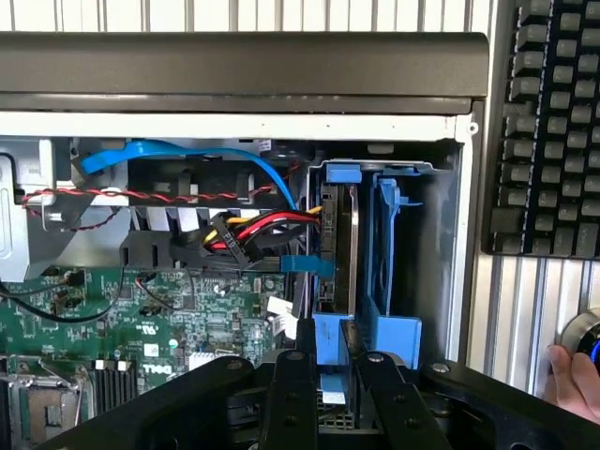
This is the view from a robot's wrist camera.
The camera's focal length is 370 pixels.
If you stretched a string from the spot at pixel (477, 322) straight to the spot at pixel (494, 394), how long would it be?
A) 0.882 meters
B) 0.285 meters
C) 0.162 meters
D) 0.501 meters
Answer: B
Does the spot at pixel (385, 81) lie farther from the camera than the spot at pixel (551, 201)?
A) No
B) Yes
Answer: A
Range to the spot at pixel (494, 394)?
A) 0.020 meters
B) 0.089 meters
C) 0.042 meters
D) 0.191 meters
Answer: B
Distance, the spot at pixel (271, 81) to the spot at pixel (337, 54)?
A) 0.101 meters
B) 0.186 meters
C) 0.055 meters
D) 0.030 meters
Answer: D
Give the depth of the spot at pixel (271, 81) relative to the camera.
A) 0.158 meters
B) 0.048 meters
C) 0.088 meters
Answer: A
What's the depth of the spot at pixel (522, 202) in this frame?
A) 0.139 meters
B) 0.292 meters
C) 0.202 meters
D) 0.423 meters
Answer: B
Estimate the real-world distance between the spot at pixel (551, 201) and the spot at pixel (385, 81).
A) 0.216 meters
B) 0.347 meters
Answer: A
